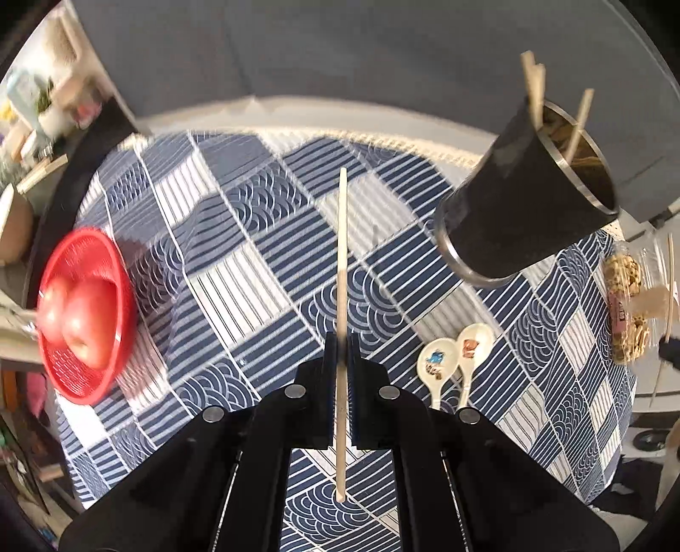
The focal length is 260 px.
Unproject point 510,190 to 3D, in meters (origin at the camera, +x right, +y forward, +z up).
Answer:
(0.107, 0.131, 0.053)

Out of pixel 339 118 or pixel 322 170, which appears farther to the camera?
pixel 339 118

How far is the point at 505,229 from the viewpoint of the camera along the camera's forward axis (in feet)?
0.504

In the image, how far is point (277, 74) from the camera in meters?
0.249

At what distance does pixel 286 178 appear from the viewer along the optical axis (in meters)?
0.241

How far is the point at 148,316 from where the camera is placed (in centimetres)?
19.7

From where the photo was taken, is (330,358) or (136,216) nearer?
(330,358)

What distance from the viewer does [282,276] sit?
0.714 ft

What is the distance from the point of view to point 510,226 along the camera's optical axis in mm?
148

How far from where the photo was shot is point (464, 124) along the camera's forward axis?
0.288 m

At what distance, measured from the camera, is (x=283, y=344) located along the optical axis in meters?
0.204

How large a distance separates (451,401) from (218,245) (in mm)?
254

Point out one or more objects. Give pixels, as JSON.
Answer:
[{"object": "wooden chopstick", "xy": [342, 254]}, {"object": "red basket", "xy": [85, 314]}]

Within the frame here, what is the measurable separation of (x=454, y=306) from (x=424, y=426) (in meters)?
0.182

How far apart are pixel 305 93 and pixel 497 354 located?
0.378 metres

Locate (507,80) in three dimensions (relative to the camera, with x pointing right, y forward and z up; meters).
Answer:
(0.206, 0.200, 0.238)

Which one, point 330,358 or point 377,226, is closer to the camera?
point 330,358

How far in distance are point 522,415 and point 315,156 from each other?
1.165 feet
